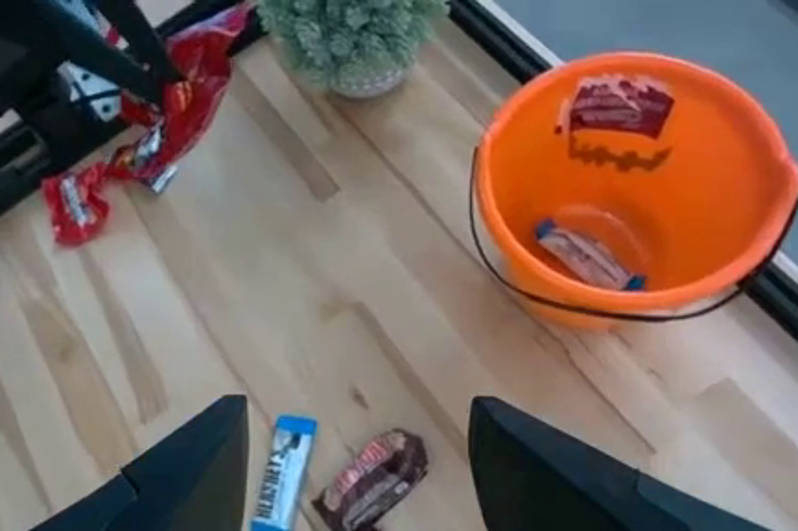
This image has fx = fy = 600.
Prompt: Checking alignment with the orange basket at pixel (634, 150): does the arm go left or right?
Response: right

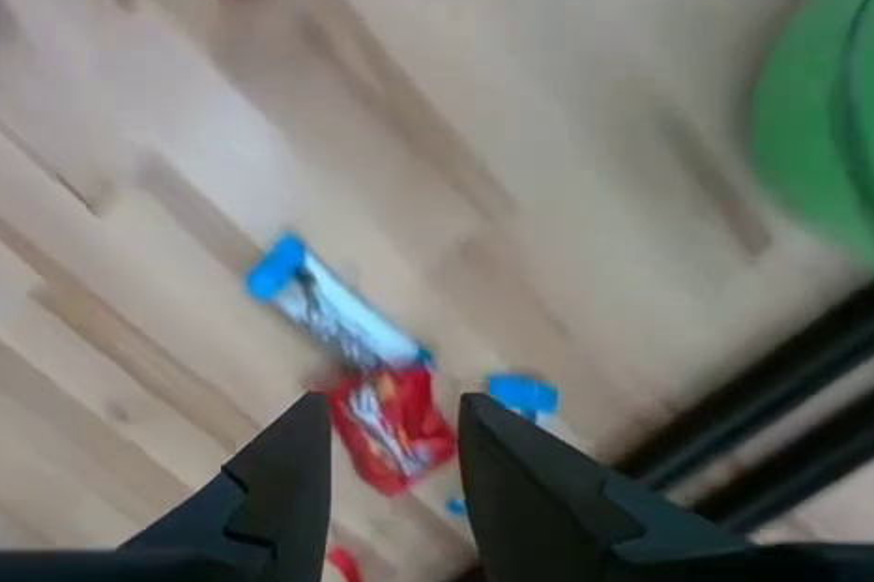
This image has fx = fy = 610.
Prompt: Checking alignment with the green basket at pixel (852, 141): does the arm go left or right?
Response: right

